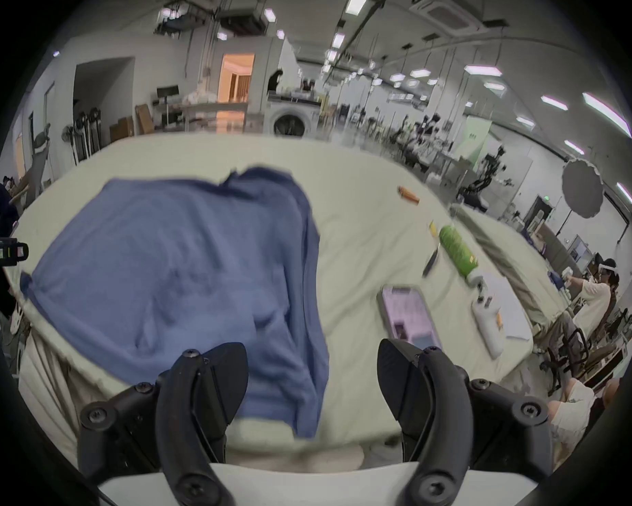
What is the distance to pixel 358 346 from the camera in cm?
22.1

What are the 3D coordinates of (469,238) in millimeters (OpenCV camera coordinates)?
(556, -56, 564)

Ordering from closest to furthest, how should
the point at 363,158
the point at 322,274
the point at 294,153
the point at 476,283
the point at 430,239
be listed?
the point at 322,274 → the point at 476,283 → the point at 430,239 → the point at 294,153 → the point at 363,158

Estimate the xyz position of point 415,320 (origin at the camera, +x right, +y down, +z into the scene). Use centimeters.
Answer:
(14.7, 9.9, 25.3)

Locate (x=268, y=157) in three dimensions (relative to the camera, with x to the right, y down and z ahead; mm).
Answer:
(-173, -346, 641)

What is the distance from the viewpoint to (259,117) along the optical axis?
5.330 metres

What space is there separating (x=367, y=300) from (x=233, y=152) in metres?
0.712

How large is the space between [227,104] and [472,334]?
96.74 inches

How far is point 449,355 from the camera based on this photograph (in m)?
0.219

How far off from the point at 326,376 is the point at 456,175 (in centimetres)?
639.3

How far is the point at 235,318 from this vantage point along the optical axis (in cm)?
21.0

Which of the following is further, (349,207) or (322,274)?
(349,207)

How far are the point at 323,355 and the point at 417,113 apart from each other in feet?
30.401

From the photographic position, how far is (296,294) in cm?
24.8

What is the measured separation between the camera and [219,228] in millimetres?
316

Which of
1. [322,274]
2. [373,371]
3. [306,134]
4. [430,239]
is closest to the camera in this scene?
[373,371]

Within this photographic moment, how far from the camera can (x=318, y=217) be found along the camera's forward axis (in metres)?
0.409

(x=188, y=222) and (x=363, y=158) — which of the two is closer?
(x=188, y=222)

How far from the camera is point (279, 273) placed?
27.3 cm

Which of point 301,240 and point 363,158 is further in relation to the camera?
point 363,158

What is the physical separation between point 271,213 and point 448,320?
37.9 cm

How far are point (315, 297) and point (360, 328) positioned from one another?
7.4cm

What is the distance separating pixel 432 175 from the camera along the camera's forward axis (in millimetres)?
3637
